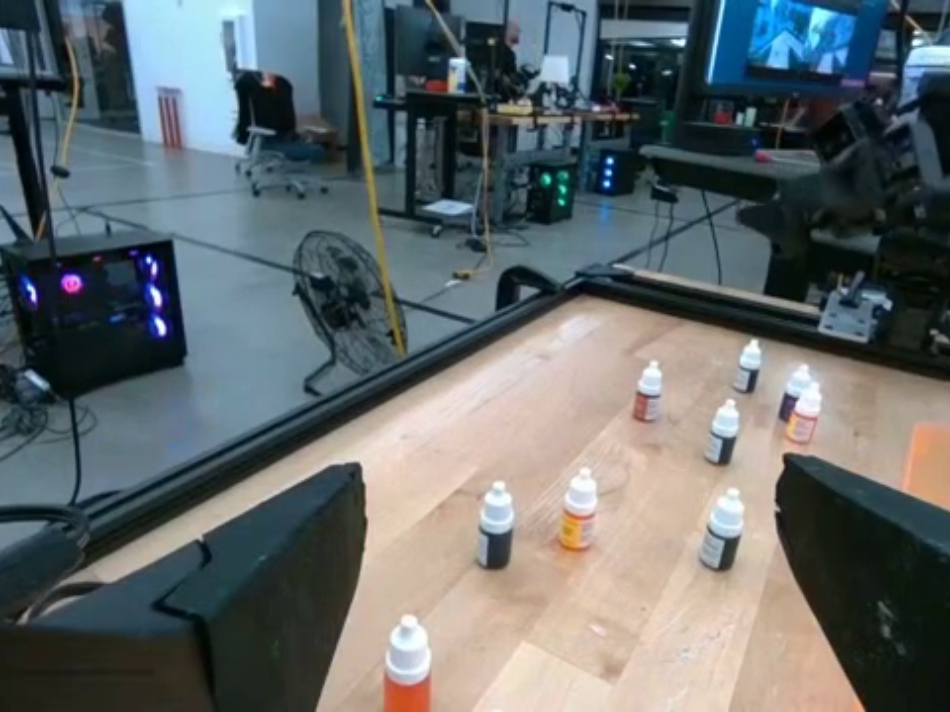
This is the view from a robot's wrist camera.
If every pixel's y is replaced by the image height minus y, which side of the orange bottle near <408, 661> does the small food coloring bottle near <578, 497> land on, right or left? right
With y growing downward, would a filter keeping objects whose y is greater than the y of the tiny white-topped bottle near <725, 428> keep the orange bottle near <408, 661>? yes
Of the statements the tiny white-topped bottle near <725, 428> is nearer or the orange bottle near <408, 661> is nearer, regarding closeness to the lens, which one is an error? the tiny white-topped bottle is nearer
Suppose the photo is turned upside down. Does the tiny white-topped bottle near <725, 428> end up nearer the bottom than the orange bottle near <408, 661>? yes
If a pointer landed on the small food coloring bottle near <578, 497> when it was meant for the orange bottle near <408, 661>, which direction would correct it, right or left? left
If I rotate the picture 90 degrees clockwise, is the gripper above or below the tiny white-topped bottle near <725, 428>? above
